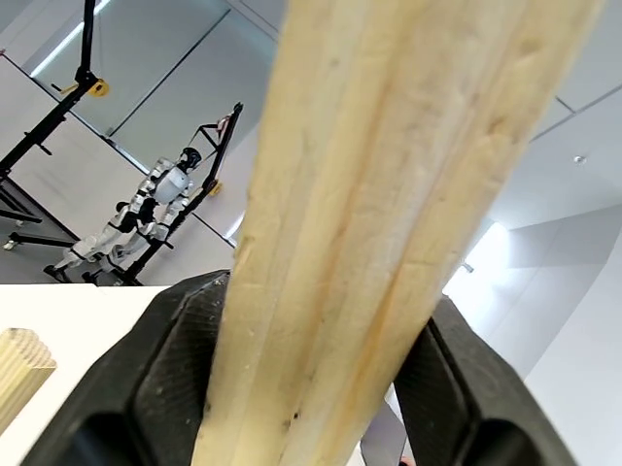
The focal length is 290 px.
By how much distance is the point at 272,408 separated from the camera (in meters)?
0.070

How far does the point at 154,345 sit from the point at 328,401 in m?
0.040

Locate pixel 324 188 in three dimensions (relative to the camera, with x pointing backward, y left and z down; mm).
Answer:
(-52, -2, -12)

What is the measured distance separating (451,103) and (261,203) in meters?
0.035

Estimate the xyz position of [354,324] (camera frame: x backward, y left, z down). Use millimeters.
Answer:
(-61, -9, 15)

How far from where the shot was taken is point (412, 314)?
0.062 meters

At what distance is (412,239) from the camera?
0.057 meters

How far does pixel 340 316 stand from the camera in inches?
2.38

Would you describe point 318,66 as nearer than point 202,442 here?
Yes

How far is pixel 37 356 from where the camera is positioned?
17.5 cm

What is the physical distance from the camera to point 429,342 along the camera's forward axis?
6.2 centimetres

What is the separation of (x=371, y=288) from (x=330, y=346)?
1.6 centimetres

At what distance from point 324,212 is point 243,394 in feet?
0.151

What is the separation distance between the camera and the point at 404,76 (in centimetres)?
4.5

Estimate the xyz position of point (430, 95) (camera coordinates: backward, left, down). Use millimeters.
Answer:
(-46, -19, -25)

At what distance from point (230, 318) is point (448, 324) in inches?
1.84

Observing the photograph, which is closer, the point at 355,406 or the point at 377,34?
the point at 377,34

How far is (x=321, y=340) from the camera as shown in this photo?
63mm

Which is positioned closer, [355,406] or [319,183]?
[319,183]

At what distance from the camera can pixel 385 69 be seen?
1.76 inches
